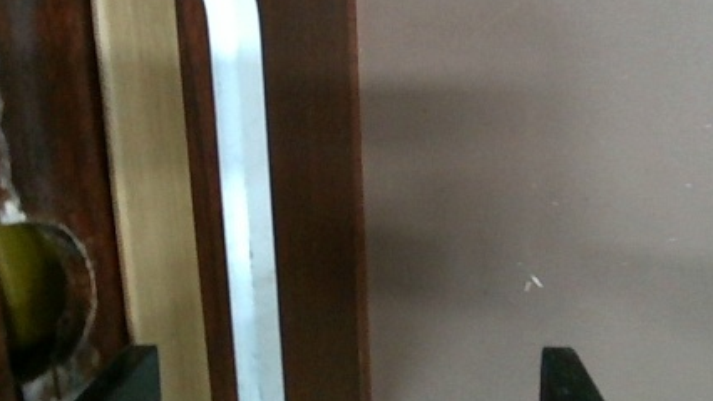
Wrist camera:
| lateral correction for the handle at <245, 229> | left |
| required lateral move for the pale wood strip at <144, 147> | left |
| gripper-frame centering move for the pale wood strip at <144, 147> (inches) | 2.2 left, 2.3 up |
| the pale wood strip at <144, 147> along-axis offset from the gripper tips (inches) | 0.5 |
